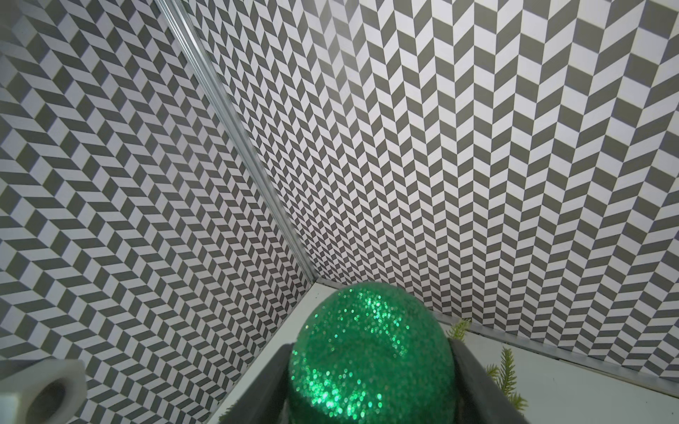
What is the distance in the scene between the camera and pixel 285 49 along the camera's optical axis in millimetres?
404

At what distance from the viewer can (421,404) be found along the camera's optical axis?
6.0 centimetres

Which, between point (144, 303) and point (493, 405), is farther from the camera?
point (144, 303)

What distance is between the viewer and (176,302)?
1.758 ft

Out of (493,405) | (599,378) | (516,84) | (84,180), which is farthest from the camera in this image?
(599,378)

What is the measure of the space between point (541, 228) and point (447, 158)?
0.549ft

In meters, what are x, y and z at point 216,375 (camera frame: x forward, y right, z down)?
(0.082, -0.047, 0.051)

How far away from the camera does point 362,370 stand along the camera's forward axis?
6.0cm

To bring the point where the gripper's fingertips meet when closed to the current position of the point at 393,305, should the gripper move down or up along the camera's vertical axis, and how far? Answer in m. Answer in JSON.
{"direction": "up", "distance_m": 0.025}

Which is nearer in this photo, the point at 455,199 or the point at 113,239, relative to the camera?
the point at 455,199

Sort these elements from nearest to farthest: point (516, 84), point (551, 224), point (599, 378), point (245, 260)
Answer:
point (516, 84) < point (551, 224) < point (599, 378) < point (245, 260)

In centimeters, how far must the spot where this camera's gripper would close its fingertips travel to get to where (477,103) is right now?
33.2

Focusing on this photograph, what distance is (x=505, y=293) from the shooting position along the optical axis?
461mm

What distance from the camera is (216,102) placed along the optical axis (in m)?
0.558

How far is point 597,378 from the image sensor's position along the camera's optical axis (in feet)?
1.491

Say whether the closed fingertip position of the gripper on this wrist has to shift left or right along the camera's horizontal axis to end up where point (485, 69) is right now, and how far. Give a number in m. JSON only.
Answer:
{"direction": "right", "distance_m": 0.160}

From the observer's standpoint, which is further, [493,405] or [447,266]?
[447,266]

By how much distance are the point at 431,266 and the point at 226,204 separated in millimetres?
524

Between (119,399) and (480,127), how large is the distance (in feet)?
2.607

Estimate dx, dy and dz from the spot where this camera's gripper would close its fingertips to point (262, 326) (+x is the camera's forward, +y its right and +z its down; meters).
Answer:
(0.642, -0.278, 0.262)

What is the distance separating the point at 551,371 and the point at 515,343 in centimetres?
7.0

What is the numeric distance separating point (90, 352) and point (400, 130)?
66.6 cm

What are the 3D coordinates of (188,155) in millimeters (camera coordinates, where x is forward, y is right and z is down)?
(532, -367, -135)

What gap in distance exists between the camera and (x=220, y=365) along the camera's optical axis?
0.085 metres

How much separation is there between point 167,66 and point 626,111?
729 mm

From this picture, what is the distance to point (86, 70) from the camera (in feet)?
1.314

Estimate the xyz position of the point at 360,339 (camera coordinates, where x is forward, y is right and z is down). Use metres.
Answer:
(0.066, 0.002, 0.031)
